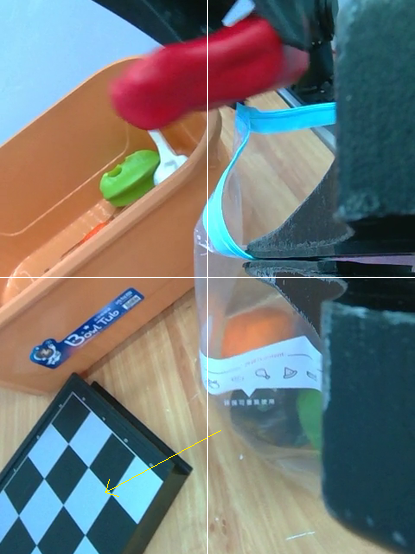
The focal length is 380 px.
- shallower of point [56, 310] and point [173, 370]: point [56, 310]
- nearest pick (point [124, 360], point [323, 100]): point [124, 360]
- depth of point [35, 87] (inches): 27.4
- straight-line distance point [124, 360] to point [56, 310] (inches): 5.1
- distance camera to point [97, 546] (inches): 12.3
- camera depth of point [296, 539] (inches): 11.5
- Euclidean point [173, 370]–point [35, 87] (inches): 24.4
